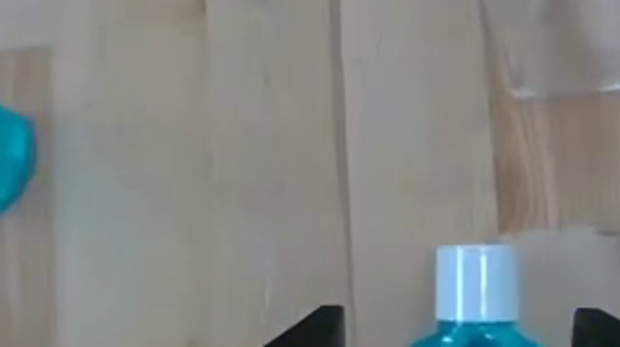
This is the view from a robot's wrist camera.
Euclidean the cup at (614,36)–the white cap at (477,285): 8.6 centimetres
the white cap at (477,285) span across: 2.1 centimetres
